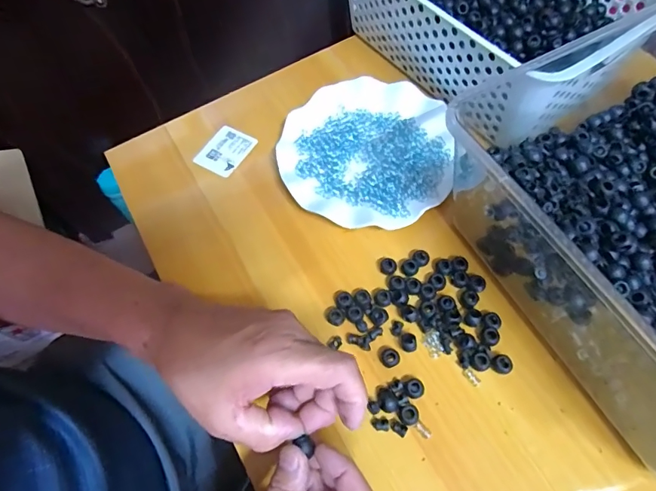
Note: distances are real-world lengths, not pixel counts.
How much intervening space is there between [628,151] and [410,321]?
0.254m

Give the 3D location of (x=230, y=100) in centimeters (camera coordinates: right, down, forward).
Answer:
(-11.9, -17.6, 52.3)

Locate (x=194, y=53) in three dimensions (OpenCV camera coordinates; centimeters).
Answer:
(-24.4, -35.3, 78.8)

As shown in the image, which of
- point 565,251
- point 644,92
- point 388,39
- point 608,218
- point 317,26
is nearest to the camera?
point 565,251

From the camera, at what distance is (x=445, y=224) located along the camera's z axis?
0.407 metres

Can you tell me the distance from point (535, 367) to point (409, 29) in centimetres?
34.2

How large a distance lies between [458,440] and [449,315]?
0.097 m

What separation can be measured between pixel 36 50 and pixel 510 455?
811 mm

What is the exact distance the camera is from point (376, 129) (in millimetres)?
466

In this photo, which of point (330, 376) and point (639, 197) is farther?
point (639, 197)

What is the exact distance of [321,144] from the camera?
0.452 meters

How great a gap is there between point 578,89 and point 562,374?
25.6 centimetres

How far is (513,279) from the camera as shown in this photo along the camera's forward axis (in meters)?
0.373

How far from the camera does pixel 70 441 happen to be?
0.981 ft

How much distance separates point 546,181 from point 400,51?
234mm

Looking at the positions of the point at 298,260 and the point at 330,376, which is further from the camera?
the point at 298,260

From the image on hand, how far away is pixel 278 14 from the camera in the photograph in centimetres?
81.0

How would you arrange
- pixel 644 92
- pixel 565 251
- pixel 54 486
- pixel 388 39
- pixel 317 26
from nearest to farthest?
pixel 565 251 < pixel 54 486 < pixel 644 92 < pixel 388 39 < pixel 317 26

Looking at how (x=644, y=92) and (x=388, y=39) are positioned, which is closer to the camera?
(x=644, y=92)

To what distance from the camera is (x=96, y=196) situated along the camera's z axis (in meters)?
0.923

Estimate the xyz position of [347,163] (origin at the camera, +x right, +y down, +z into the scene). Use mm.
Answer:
(21, -85, 447)

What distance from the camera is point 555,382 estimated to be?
34.0cm

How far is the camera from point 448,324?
364 mm
